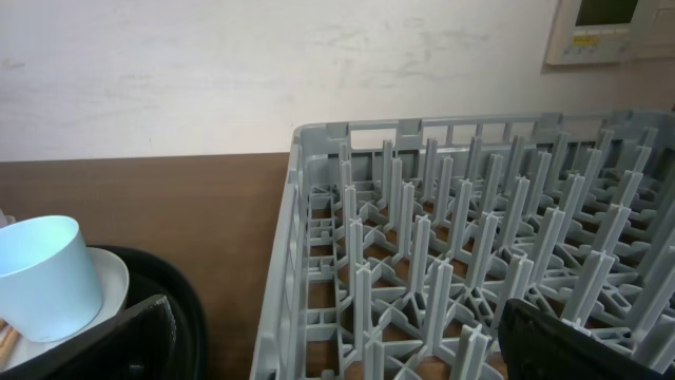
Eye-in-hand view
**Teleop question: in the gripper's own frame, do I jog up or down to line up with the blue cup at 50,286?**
Down

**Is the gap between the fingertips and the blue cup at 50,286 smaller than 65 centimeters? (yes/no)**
Yes

